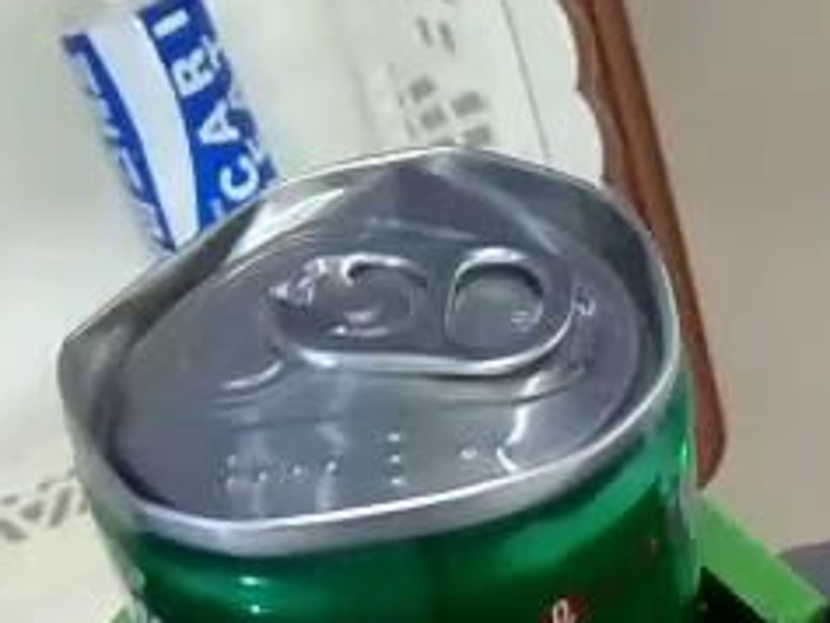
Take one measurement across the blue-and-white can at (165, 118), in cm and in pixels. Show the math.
True size ≈ 5.0 cm
Endpoints: (108, 145), (236, 87)
Size in the image = √((236 − 108)² + (145 − 87)²) = 141 px
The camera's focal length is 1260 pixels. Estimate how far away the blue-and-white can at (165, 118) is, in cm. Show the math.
Distance from the camera = focal length × true size ÷ size in the image = 1260 × 5.0 ÷ 141 = 44.7 cm
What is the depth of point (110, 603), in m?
0.38
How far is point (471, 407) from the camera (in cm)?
9.7
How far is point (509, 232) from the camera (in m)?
0.11
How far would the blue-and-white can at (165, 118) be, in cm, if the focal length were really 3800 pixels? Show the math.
Distance from the camera = focal length × true size ÷ size in the image = 3800 × 5.0 ÷ 141 = 134.8 cm
